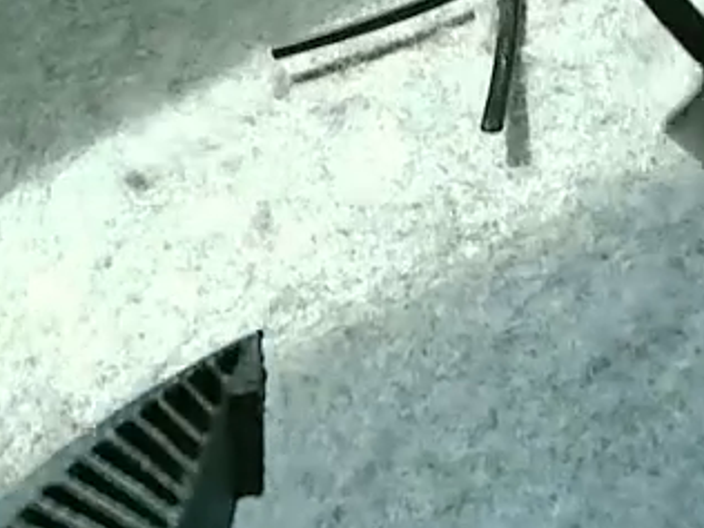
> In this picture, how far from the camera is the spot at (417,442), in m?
Roughly 0.209 m from the viewpoint.
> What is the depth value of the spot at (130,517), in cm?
It's about 9.4 cm away.
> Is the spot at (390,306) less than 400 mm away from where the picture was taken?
yes
